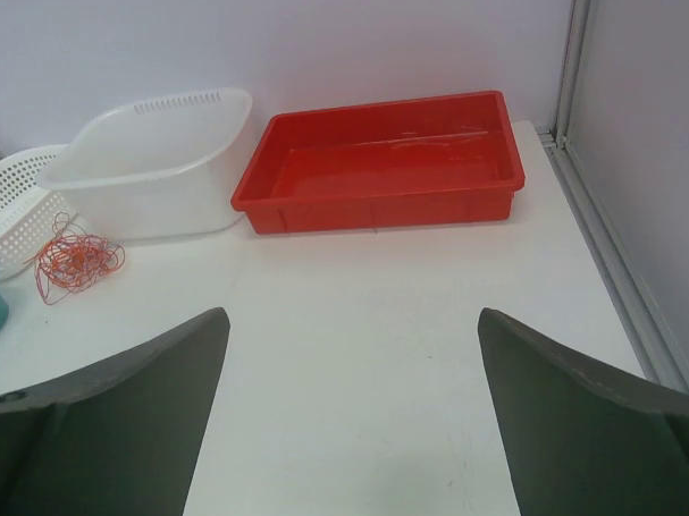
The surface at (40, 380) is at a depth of 24.0 in.
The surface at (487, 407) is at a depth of 18.2 in.
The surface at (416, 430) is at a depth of 18.1 in.
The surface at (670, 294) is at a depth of 20.6 in.
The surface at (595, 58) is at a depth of 27.3 in.
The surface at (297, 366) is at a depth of 21.6 in.
